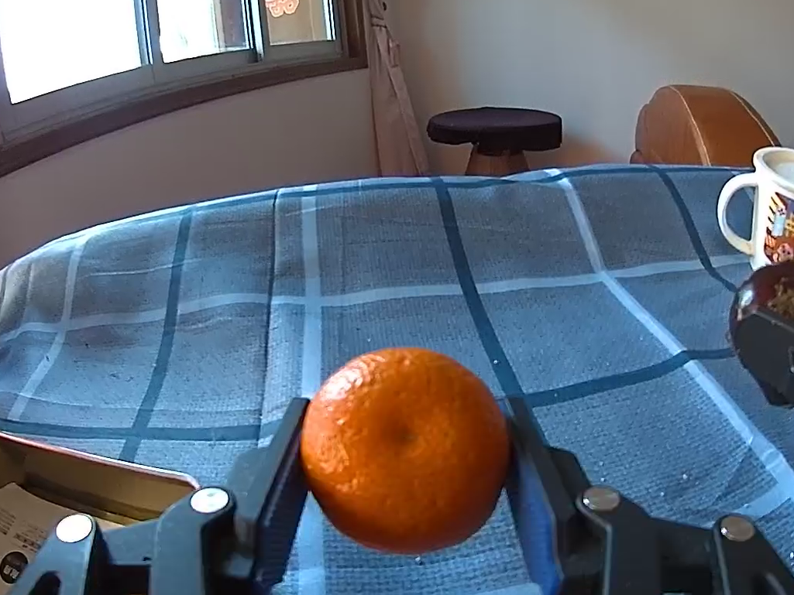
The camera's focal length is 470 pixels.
So how far away from us is the orange near (406,449) in this picture (m)? Roughly is fine. Digits only.
0.09
Quick one: depth of the checked tablecloth near (389,255) (m)? Roughly is fine. Digits only.
0.33
Hey, how wide's the orange near (406,449) (m)? Roughly is fine. Digits only.
0.04
